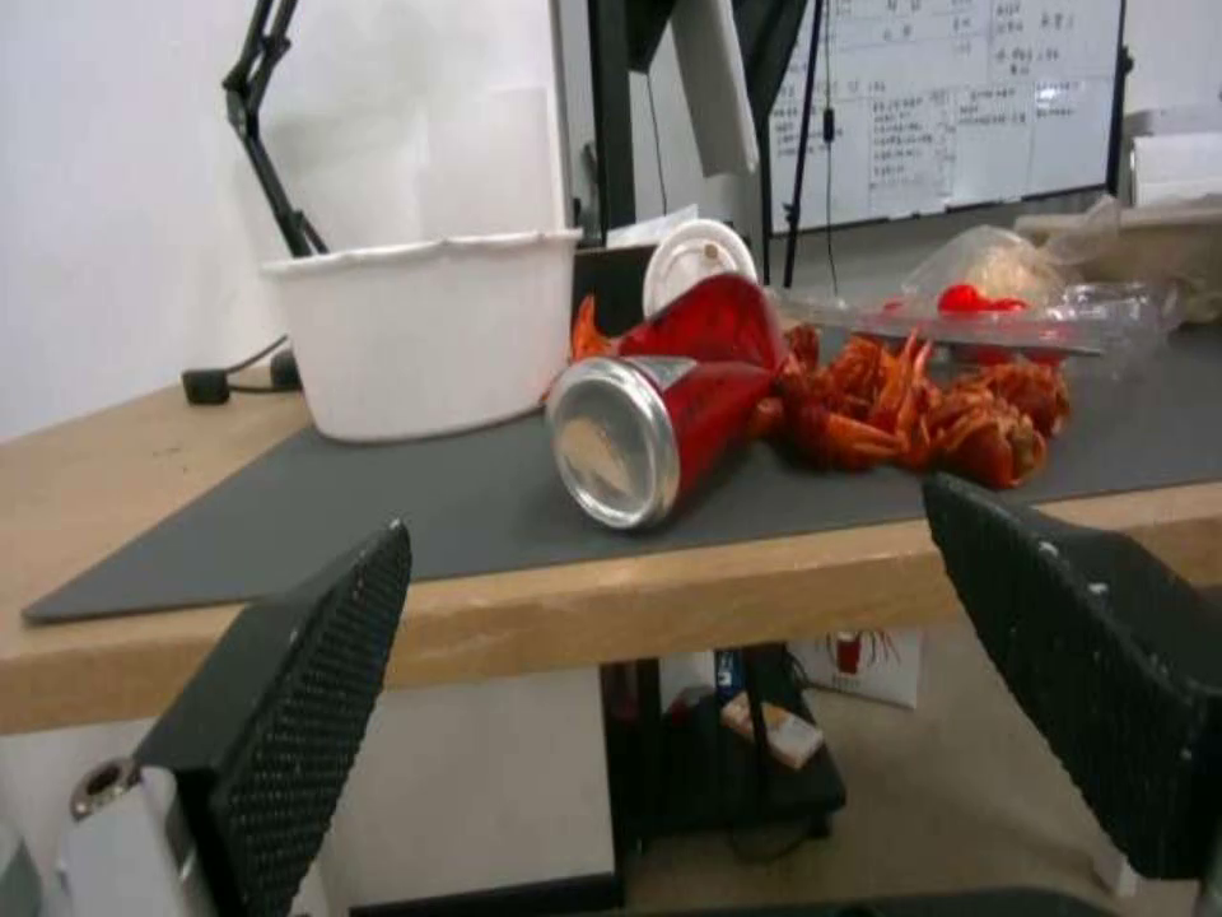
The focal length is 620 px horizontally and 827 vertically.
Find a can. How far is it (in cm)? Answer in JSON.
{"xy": [642, 424], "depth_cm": 21.9}
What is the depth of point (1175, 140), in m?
1.630
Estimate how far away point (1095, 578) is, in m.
0.082
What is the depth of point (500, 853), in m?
1.030
